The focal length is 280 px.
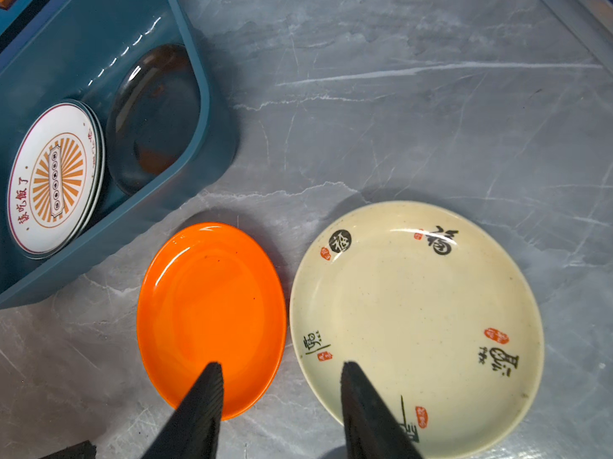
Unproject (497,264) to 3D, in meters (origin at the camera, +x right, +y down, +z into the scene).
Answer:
(0.119, 0.020, 0.191)

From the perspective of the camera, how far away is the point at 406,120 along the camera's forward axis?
22.7 cm

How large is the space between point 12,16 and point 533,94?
51.5cm

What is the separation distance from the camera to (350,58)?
9.71 inches

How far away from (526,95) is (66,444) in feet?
1.683

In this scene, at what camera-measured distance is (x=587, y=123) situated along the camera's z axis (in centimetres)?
19.5

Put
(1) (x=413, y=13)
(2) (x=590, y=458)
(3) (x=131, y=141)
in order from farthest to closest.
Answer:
(3) (x=131, y=141)
(1) (x=413, y=13)
(2) (x=590, y=458)

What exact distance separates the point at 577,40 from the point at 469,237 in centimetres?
14.5

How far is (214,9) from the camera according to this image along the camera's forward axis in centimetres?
29.8

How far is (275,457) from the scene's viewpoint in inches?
8.97

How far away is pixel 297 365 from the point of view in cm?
23.2

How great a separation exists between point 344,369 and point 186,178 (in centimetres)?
18.6

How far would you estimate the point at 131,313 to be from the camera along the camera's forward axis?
0.284 metres

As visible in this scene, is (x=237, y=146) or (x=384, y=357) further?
(x=237, y=146)

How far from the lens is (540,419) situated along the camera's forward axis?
0.187 m

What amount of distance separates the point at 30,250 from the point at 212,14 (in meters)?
0.331

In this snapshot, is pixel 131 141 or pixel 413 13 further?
pixel 131 141

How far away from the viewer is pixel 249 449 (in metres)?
0.234

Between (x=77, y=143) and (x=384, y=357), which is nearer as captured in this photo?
(x=384, y=357)

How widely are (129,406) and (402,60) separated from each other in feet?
1.276

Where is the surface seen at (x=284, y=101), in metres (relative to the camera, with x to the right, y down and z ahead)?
(-0.022, -0.114, 0.260)

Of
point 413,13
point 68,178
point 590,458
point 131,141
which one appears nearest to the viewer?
point 590,458

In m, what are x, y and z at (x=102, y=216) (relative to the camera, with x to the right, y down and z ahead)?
(-0.233, -0.014, 0.302)
